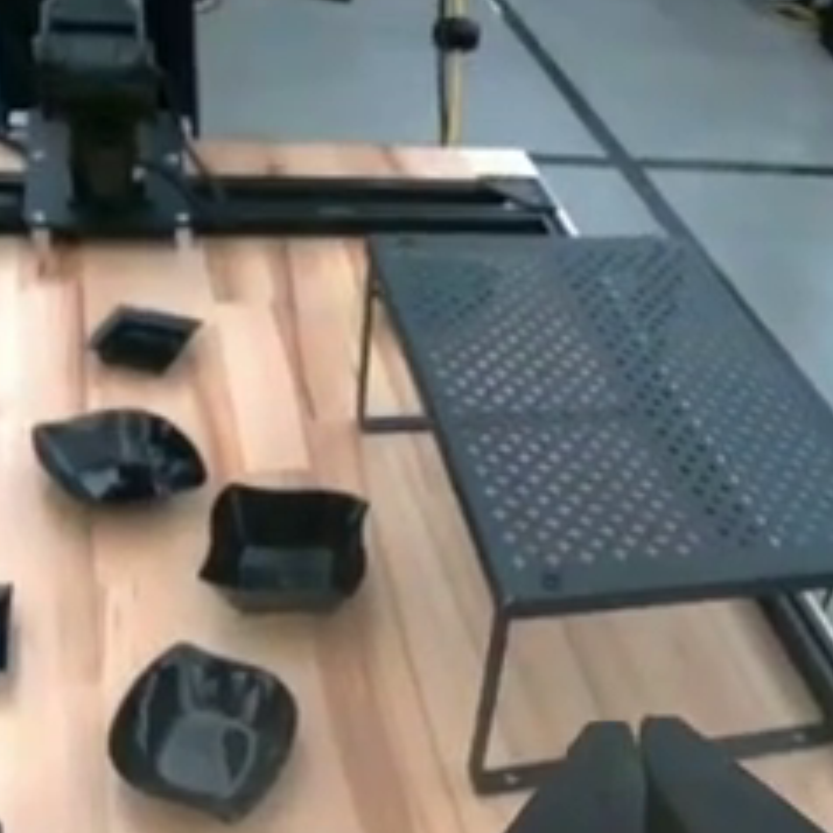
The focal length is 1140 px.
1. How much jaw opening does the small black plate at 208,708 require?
3.2 inches.
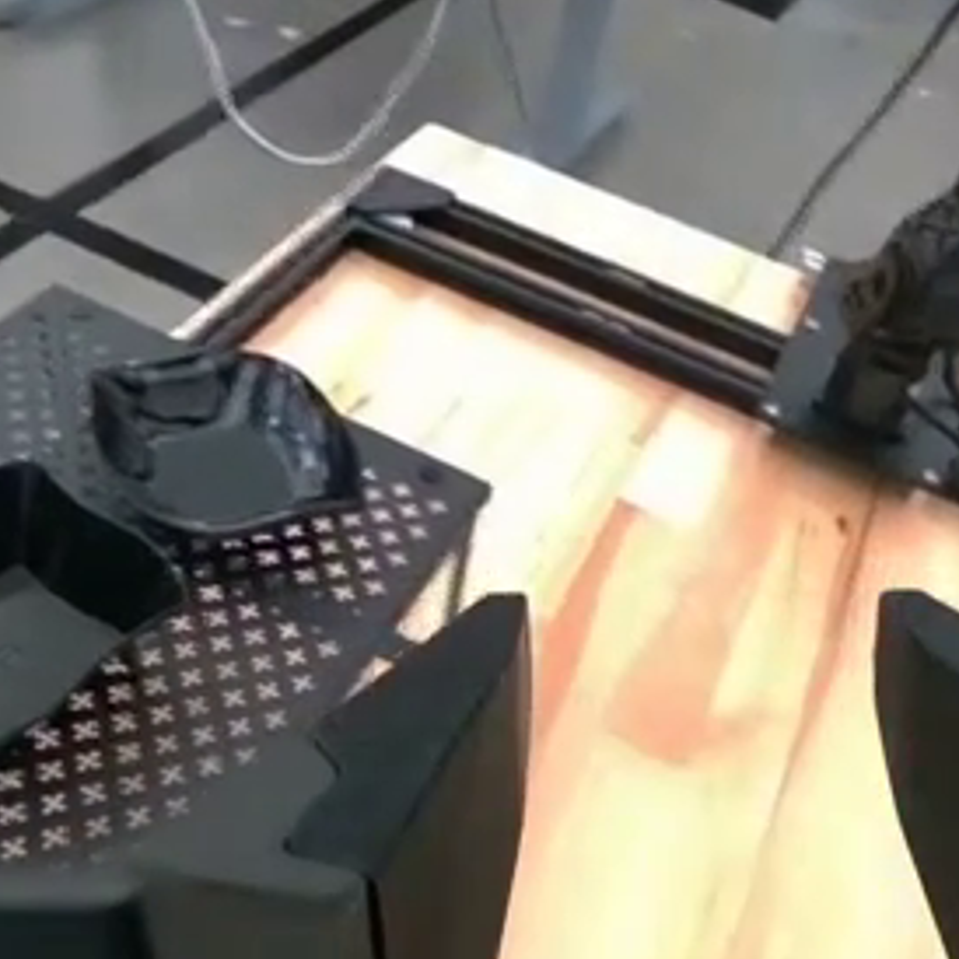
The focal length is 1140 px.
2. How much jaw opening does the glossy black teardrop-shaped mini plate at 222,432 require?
3.5 inches.
